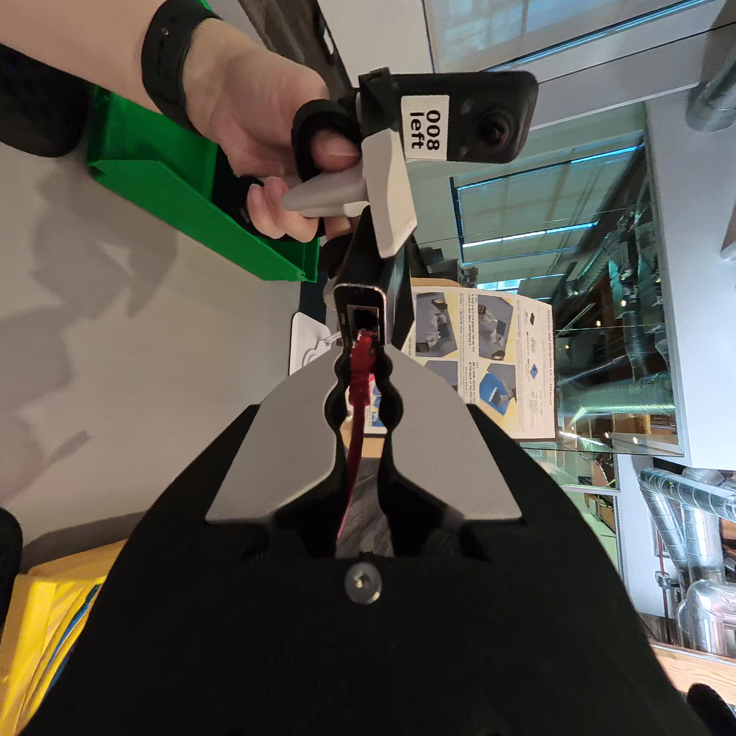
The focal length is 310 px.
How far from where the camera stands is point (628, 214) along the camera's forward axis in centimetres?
354.0

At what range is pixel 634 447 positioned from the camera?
2841 millimetres

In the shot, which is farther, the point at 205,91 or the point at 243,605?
the point at 205,91

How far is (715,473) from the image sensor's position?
253.8cm

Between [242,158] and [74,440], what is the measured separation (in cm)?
30.2

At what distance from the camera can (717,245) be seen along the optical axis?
7.433 ft

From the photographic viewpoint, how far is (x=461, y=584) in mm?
50

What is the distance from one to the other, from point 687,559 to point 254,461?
4126 mm

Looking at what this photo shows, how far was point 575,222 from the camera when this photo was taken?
485.5 cm

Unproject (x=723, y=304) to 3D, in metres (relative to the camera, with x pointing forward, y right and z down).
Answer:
(2.213, 2.545, -0.457)

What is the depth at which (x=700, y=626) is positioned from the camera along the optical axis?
87.15 inches

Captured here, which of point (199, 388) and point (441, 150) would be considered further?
point (199, 388)

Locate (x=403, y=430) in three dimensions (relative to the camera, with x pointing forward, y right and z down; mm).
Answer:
(85, 10, 17)

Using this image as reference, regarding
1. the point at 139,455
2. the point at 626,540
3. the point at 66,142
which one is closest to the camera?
the point at 66,142

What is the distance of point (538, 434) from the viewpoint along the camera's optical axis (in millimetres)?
606

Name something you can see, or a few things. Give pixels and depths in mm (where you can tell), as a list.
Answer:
- printed sheet (498, 358): 589 mm
- red ethernet cord (360, 378)
- green bin (179, 191): 311 mm

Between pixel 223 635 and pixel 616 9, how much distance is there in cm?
397.9

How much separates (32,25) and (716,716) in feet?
8.022
